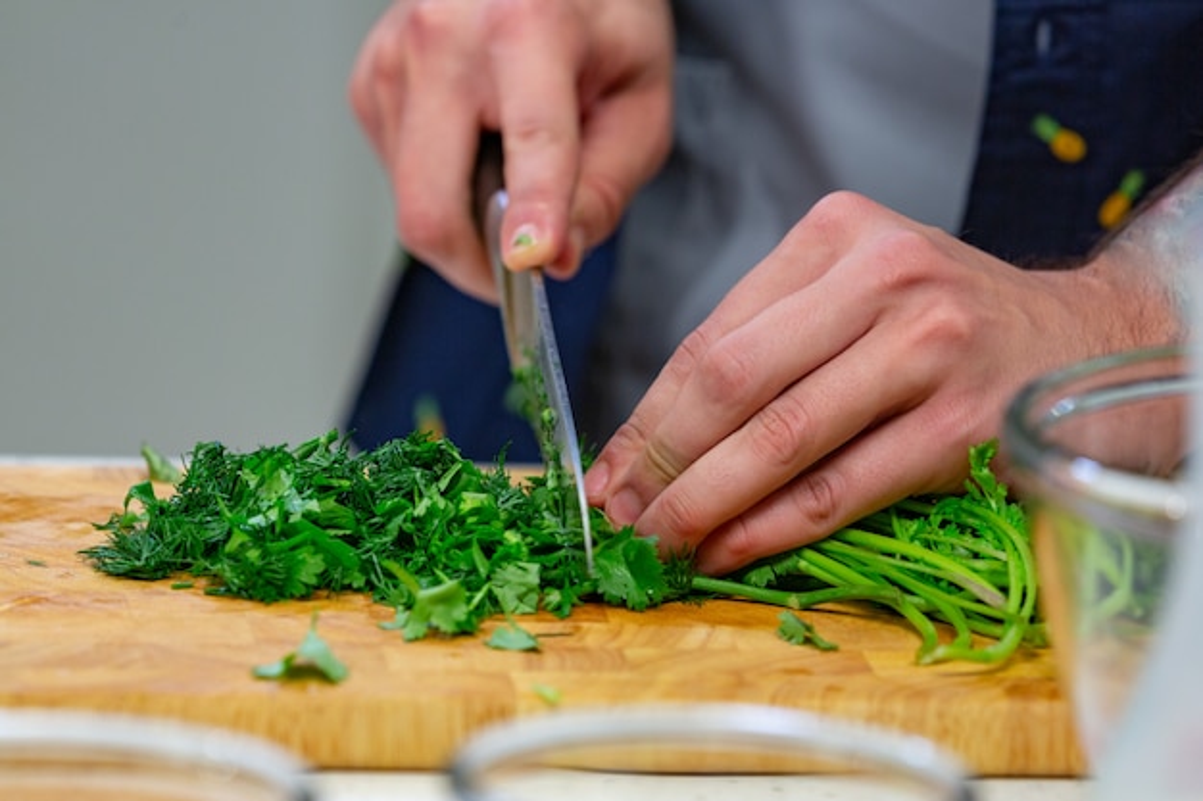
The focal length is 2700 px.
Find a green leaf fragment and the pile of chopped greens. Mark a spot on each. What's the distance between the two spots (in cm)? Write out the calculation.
Green leaf fragment: pixel (306, 661), depth ≈ 87.4 cm
Pile of chopped greens: pixel (537, 546), depth ≈ 97.5 cm
Offset across the image ≈ 7.9 cm
Depth offset = 97.5 - 87.4 = 10.1 cm
Straight-line distance = sqrt(offset across the image^2 + depth offset^2) = sqrt(7.9^2 + 10.1^2) = 12.8 cm
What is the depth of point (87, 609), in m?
0.939
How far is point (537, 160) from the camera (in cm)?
121.3
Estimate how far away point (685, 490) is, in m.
0.976
